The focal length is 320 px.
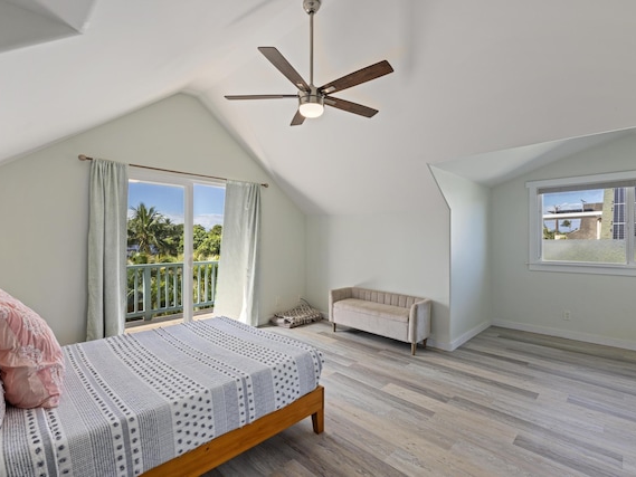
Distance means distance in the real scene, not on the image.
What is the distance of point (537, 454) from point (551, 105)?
2.46m

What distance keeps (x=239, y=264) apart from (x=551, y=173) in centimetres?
449

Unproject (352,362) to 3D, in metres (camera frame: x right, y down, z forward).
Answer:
(0.37, 1.35, 3.43)

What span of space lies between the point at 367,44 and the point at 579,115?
5.64 feet

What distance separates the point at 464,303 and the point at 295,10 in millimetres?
3679

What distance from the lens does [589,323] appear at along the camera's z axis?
4053mm

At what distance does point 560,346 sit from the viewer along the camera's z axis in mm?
3882

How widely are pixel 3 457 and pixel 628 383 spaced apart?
4435 mm

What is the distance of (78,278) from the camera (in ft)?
10.5

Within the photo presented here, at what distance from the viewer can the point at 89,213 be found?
324 cm

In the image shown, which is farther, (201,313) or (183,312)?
(201,313)

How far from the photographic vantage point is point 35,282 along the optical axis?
2.97m

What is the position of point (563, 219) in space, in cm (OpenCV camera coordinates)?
(342, -26, 440)

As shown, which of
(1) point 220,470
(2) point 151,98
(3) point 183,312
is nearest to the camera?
(1) point 220,470

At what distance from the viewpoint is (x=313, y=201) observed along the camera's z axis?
493 centimetres

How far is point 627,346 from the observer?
3797 millimetres

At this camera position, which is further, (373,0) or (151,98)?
(151,98)

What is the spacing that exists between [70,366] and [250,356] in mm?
1084

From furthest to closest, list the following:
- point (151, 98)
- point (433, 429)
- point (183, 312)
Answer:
1. point (183, 312)
2. point (151, 98)
3. point (433, 429)

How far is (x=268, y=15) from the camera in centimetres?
228

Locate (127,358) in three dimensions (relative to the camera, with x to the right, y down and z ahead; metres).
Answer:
(-1.28, 0.81, 2.13)

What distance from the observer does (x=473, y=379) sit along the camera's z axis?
304 centimetres

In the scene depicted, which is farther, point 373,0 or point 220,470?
point 373,0
